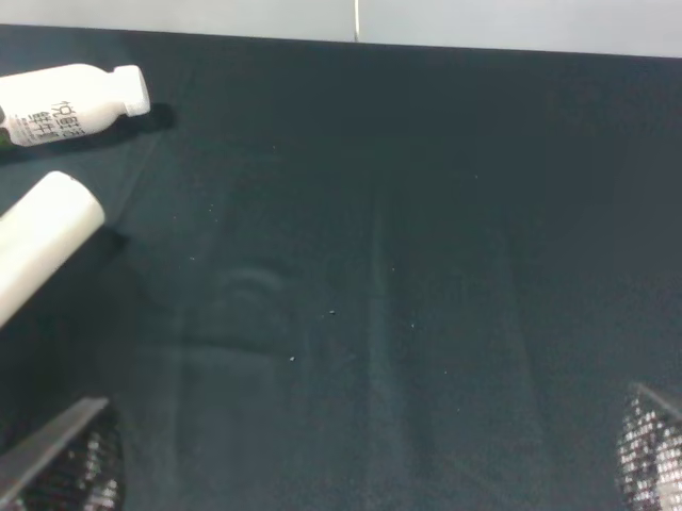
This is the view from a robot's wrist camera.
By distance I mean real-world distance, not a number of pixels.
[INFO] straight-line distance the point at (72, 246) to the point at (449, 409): 283 mm
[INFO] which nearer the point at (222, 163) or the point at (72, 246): the point at (72, 246)
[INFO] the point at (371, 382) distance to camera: 405 mm
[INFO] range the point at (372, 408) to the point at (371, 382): 17 mm
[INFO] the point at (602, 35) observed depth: 603 mm
